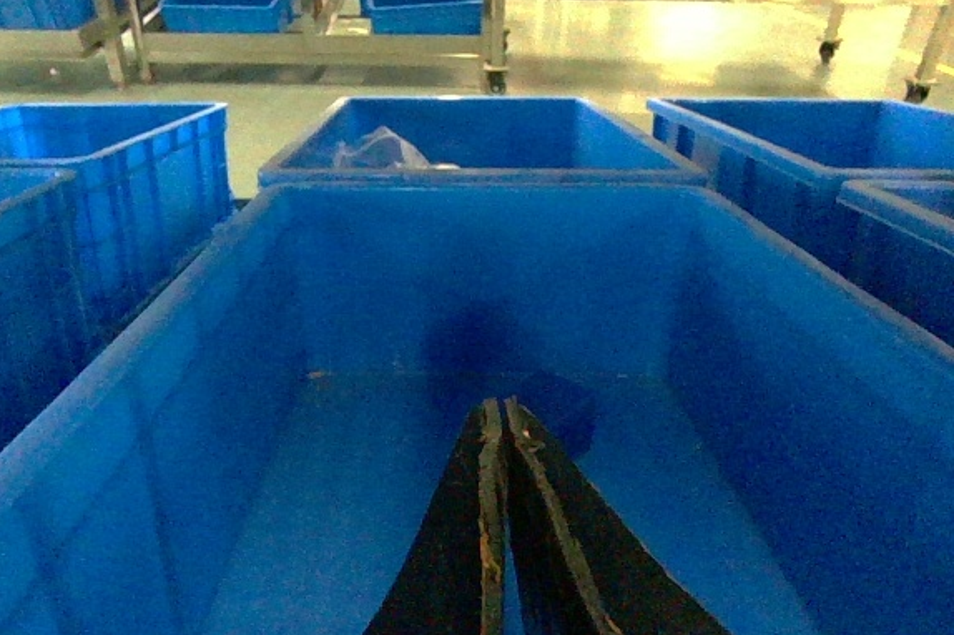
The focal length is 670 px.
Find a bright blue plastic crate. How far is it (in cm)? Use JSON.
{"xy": [778, 157], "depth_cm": 57.6}
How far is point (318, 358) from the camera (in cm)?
53.7
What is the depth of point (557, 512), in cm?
7.5
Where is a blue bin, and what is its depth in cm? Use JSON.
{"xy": [549, 140], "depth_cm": 93.6}
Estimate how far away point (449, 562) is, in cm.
6.8
